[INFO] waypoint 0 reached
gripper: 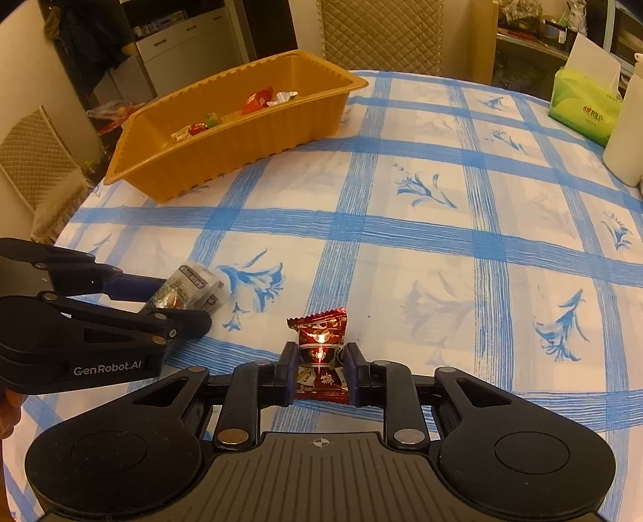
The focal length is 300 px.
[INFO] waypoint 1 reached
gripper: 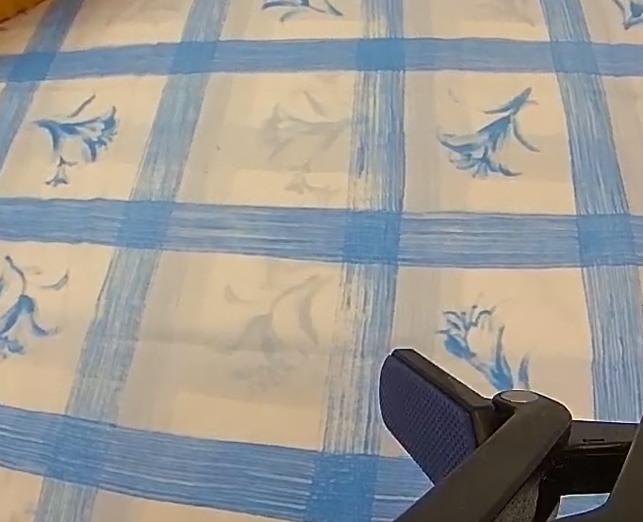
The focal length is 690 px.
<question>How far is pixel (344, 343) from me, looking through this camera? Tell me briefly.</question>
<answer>Around 298 mm.</answer>
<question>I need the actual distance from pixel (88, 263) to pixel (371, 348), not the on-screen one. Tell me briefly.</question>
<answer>144 mm or so.</answer>
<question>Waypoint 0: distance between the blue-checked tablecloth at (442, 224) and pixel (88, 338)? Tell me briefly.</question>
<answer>Just about 236 mm.</answer>
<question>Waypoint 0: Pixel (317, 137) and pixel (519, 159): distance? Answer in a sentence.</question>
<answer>That's roughly 224 mm.</answer>
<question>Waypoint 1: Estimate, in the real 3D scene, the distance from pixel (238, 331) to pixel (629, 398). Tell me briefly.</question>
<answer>Close to 171 mm.</answer>
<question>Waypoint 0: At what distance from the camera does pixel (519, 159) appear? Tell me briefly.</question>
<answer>Close to 255 mm.</answer>
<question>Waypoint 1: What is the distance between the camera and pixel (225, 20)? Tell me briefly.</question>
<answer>About 419 mm.</answer>
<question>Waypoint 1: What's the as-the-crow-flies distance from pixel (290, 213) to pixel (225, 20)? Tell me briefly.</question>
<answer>Best guess: 158 mm.</answer>
